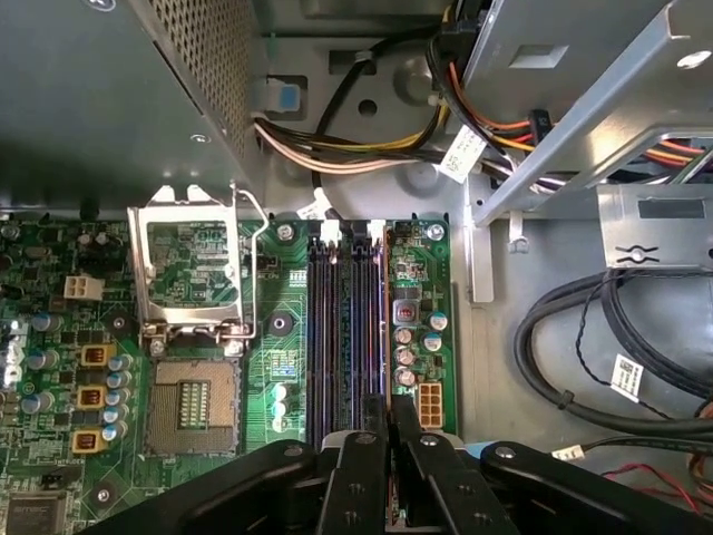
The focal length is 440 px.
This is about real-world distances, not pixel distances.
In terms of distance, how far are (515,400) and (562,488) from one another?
0.131 metres

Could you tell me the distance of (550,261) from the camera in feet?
0.741

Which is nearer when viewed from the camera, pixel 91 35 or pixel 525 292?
pixel 91 35

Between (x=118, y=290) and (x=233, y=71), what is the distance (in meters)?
0.114

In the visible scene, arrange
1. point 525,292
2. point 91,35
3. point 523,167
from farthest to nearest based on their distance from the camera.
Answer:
point 525,292 > point 523,167 > point 91,35

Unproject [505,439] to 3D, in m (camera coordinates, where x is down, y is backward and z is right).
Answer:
(0.081, -0.212, 0.072)

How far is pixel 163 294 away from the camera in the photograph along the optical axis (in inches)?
8.14

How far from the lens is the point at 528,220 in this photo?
0.749ft

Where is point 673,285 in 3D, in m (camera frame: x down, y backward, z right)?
(0.007, -0.222, 0.161)

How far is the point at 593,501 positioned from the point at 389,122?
0.197 m

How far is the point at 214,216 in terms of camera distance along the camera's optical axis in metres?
0.191

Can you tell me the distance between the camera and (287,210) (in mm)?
224

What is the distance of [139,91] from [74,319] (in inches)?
5.19

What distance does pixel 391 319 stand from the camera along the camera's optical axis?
0.203 m

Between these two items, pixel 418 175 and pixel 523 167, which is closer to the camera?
pixel 523 167

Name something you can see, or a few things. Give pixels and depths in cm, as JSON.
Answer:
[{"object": "bare processor socket", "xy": [192, 399], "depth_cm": 19.9}]

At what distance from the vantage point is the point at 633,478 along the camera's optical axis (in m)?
0.203

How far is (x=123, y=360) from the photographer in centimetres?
19.5
